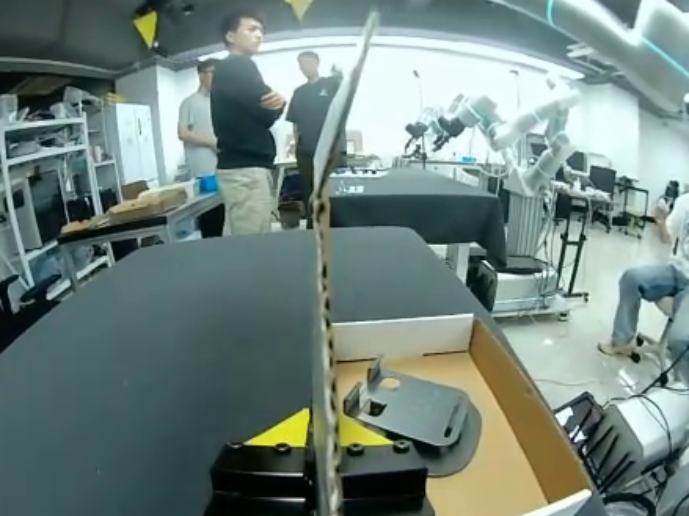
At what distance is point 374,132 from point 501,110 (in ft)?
10.985

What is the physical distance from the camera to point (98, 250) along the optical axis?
109.84 inches

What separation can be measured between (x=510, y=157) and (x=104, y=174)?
12.645 feet

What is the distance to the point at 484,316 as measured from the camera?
36.2 centimetres

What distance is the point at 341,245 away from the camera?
0.634 meters

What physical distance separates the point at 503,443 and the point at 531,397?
0.039 m

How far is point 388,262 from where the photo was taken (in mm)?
537

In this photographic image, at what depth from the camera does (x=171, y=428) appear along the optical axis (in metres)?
0.212

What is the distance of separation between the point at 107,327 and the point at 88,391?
148 millimetres

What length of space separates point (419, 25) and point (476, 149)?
6.284 ft

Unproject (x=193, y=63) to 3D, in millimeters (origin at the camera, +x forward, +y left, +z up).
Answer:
(4055, 2193, 3075)

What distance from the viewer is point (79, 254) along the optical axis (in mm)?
2425

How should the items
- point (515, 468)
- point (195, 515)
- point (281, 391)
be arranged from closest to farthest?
point (195, 515), point (515, 468), point (281, 391)

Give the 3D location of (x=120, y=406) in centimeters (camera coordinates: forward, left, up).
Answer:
(22.8, 20.5, -13.2)

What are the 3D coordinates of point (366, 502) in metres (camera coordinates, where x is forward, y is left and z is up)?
(0.063, -0.006, -0.057)

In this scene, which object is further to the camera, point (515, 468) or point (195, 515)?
point (515, 468)

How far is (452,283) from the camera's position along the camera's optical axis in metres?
0.455

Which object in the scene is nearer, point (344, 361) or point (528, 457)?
point (528, 457)

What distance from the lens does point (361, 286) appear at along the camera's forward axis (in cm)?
45.6

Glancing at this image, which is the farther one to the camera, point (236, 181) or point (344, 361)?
point (236, 181)

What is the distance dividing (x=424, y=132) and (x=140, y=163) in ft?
11.071

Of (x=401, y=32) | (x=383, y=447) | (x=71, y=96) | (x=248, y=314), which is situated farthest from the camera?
(x=401, y=32)

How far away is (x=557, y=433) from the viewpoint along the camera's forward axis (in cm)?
14.6
